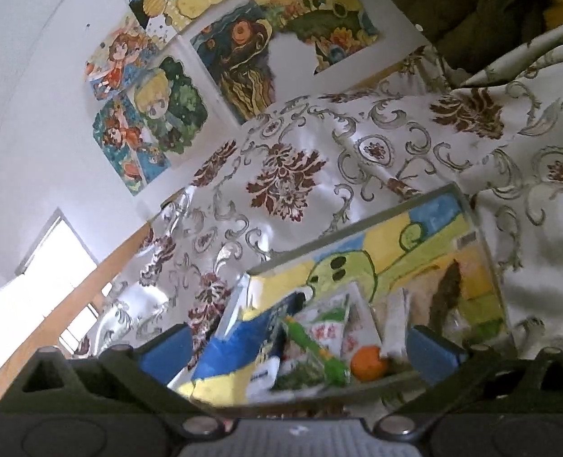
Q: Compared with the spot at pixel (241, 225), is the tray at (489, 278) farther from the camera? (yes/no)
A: No.
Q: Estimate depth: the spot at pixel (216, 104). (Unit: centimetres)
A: About 106.6 centimetres.
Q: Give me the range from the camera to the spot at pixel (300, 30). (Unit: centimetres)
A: About 90.8 centimetres.
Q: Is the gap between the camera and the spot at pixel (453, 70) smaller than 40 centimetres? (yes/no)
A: No.
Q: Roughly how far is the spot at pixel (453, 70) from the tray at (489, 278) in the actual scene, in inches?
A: About 23.9 inches.
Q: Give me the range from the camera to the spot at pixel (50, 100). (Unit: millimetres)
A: About 1181 millimetres.
